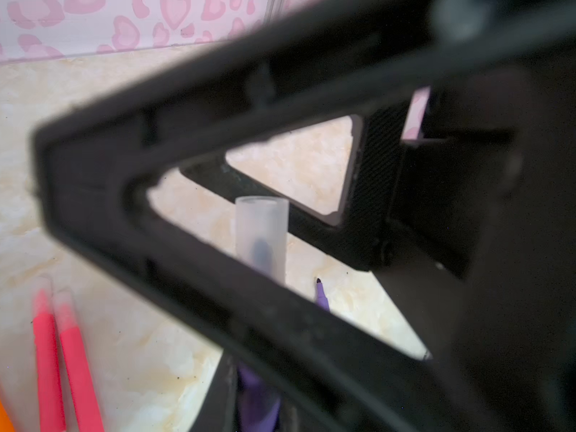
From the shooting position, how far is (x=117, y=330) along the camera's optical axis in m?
0.224

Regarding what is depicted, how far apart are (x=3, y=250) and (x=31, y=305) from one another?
69 millimetres

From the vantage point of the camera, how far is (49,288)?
216mm

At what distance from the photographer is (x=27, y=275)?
21.5cm

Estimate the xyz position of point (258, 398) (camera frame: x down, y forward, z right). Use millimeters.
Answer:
(47, 67, -9)

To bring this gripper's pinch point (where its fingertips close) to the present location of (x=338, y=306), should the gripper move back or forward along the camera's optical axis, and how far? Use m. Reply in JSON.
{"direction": "forward", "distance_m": 0.240}

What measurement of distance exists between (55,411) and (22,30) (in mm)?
536

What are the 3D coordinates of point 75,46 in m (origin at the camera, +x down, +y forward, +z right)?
(-0.304, 0.413, -0.405)

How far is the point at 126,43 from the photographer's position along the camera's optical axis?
474 mm

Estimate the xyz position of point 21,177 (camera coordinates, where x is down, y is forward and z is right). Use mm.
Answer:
(-45, 259, -329)

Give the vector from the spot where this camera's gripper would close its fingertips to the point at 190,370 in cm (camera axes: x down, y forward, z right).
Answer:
(9.5, 13.9, -8.5)

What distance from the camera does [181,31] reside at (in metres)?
0.544

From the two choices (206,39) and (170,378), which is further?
(206,39)

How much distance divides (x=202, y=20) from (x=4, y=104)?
44.2 cm

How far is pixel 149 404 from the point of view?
8.16 inches

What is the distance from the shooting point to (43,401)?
0.172m

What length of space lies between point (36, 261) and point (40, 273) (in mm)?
15

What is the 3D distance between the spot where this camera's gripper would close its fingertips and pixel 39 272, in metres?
0.277

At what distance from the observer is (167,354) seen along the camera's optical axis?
0.232 meters

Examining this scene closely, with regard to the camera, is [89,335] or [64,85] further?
[64,85]

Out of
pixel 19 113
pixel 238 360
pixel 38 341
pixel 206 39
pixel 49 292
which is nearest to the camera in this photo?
pixel 238 360

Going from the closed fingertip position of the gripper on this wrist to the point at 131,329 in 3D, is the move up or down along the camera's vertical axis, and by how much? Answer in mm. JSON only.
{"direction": "down", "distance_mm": 58}

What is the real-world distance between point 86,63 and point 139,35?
147 mm

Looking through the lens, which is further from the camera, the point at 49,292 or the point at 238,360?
the point at 49,292

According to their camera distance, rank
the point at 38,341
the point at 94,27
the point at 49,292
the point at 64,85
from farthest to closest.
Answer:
the point at 94,27, the point at 64,85, the point at 49,292, the point at 38,341

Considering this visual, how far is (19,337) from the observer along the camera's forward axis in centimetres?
19.1

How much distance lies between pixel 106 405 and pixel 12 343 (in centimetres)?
10.1
